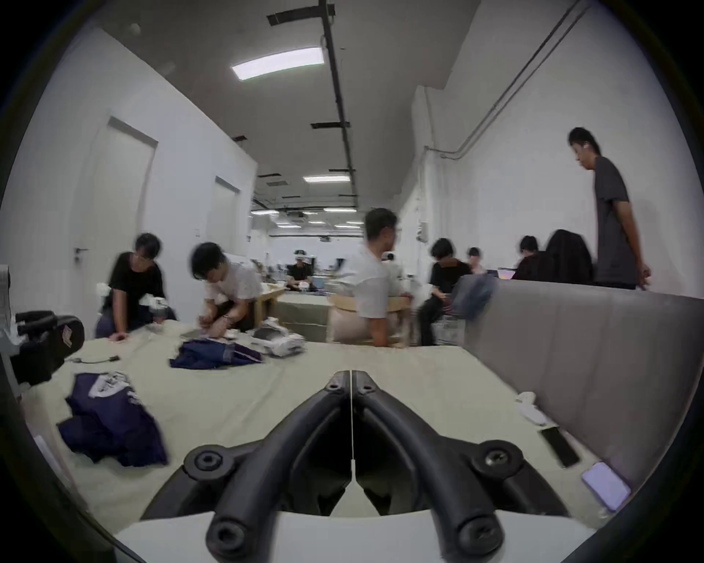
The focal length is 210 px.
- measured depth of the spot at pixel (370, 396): 8 centimeters
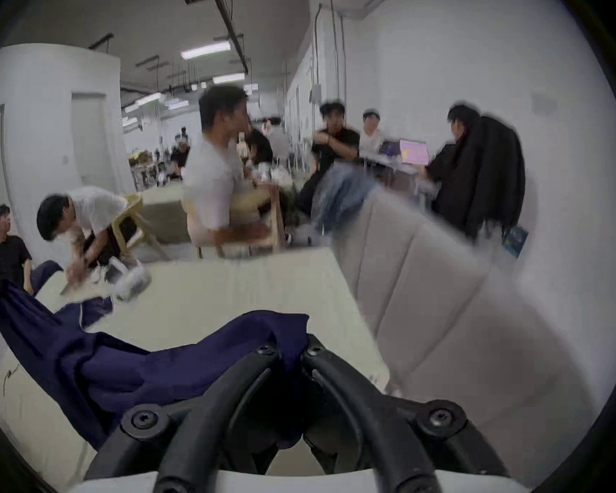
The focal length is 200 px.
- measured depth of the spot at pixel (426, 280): 27 centimeters
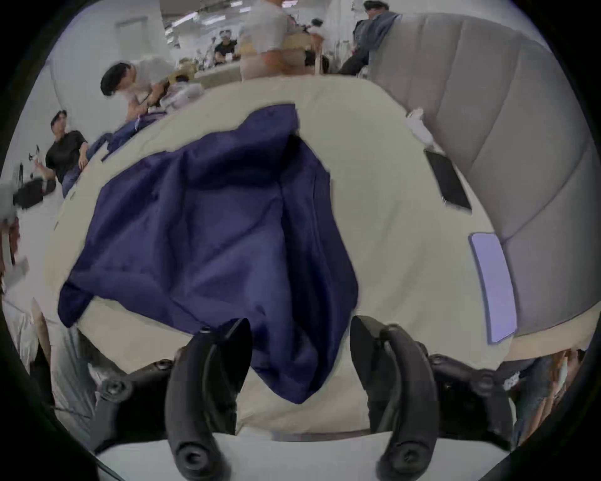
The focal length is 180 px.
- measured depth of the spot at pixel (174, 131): 36 centimeters
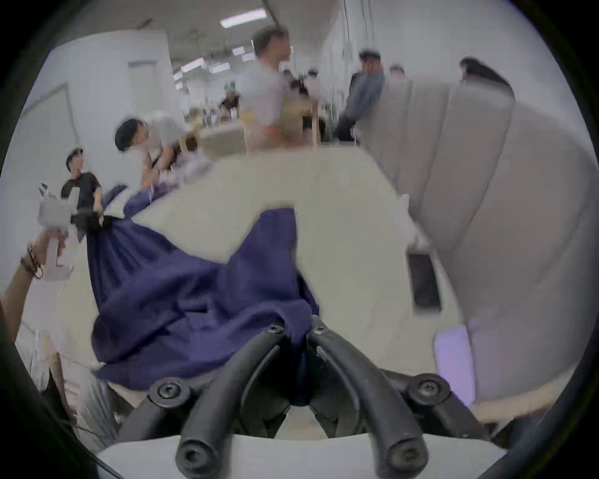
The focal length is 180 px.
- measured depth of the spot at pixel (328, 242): 43 centimeters
